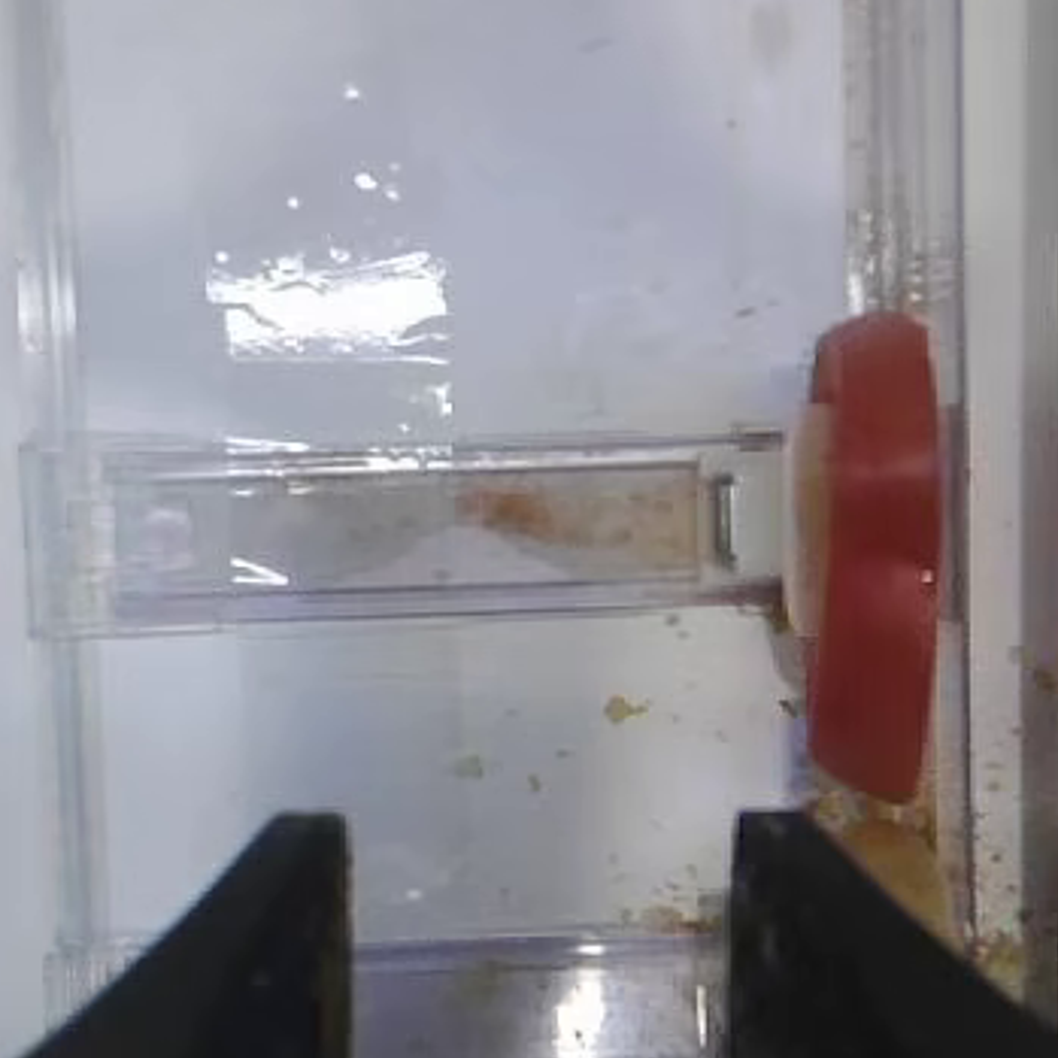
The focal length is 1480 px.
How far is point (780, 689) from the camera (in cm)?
30.2
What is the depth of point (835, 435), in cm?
23.3
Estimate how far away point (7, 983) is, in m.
0.307
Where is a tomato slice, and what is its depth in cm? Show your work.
Location: (874, 380)
Opposite edges: (874, 795), (879, 313)
Size in the image = √((879 - 874)² + (795 - 313)²) = 482 px
Physical size ≈ 8.0 cm
Distance = focal length · physical size / size in the image = 1480 · 8.0 / 482 = 24.6 cm
